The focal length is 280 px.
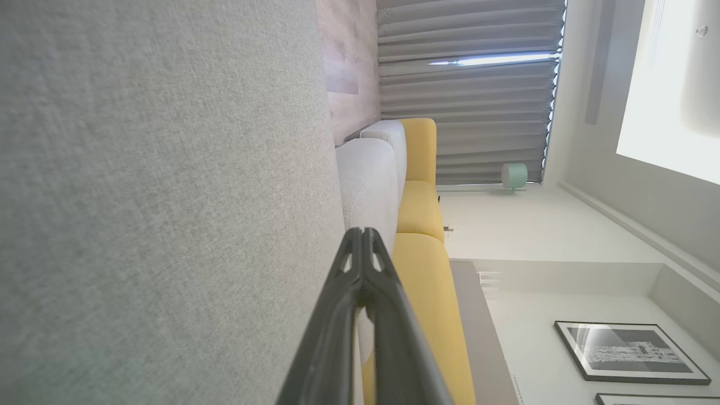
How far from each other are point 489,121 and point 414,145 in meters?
1.242

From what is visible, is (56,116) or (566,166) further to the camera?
(566,166)

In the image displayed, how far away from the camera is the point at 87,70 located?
94 millimetres

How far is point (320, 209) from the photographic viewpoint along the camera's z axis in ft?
1.019

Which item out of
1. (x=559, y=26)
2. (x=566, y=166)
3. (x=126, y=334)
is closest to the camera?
(x=126, y=334)

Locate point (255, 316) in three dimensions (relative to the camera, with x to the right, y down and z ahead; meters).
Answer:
(-0.072, 0.071, 0.189)

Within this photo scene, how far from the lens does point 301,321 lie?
0.836 feet

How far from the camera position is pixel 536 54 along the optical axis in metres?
2.952

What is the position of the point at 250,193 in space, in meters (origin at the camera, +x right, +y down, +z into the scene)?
(-0.074, -0.014, 0.184)

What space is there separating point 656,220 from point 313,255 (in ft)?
9.812

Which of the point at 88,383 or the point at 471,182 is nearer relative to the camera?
the point at 88,383

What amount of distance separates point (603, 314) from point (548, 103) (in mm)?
2435

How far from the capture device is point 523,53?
9.747 feet

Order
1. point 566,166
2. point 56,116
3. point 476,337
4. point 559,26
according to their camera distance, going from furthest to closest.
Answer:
point 566,166 > point 559,26 > point 476,337 > point 56,116

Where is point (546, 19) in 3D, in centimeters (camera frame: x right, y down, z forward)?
(199.5, -208.5, 282.2)

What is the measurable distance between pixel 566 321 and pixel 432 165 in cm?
169.6

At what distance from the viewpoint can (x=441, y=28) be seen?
303.6 cm

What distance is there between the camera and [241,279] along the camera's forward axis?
175mm

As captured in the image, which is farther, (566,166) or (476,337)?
(566,166)

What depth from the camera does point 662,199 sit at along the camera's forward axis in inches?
79.57

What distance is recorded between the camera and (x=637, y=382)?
1.310 meters

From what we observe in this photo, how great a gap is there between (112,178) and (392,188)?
3.907 ft
